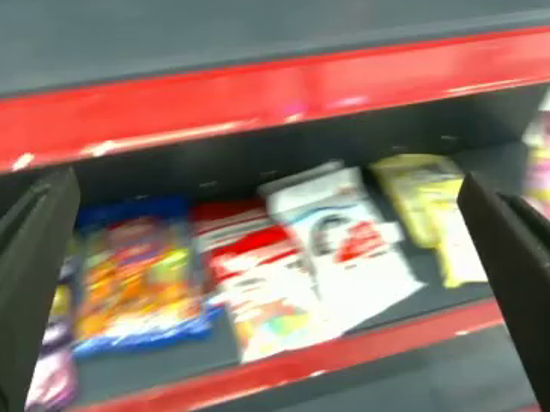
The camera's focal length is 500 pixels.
> Does pixel (481, 113) appear closer to the camera than the snack bags @ (251, 269) in this picture?
Nope
> Does pixel (189, 373) sit beyond the 0.3 metres mark from the camera?
Yep
> Can you see whether pixel (463, 264) or pixel (322, 68) is farther from the camera?
Pixel (463, 264)
> Is it pixel (312, 349) or pixel (472, 27) that's farther from the camera?
Pixel (312, 349)
> Is distance camera to pixel (179, 279) smaller than 0.4 metres?
Nope
